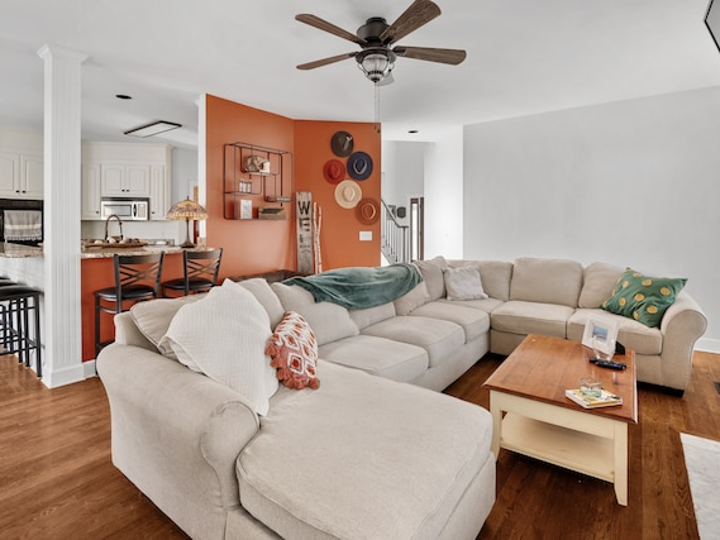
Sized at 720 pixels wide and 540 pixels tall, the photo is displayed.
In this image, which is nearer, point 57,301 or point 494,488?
point 494,488

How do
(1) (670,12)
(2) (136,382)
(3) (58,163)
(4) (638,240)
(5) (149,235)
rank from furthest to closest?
1. (5) (149,235)
2. (4) (638,240)
3. (3) (58,163)
4. (1) (670,12)
5. (2) (136,382)

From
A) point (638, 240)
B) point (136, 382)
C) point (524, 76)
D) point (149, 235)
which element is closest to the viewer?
point (136, 382)

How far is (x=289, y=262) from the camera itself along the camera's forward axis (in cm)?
560

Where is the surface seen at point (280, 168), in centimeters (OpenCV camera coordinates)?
(-101, -128, 536)

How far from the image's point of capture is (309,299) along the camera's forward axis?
9.29ft

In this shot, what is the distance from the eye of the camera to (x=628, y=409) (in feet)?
6.17

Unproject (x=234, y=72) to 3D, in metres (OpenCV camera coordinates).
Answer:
(-1.13, -1.78, 3.82)

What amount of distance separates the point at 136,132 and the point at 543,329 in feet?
19.5

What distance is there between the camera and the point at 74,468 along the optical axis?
214 centimetres

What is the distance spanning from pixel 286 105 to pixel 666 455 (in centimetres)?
459

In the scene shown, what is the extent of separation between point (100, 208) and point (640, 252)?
24.8 ft

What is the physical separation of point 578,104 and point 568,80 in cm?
93

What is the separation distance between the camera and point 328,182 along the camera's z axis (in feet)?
18.4

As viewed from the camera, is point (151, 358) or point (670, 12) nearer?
point (151, 358)

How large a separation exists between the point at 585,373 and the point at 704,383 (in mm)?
1871

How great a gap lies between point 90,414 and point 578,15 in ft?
13.6

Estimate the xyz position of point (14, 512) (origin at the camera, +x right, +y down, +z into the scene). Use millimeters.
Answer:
(-1479, 1040, 1814)

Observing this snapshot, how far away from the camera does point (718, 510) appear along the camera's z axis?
184 cm

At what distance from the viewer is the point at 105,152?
22.5 ft

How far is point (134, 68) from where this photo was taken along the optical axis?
3755 millimetres

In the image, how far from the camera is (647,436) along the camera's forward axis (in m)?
2.50

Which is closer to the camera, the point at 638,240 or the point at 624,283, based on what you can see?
the point at 624,283
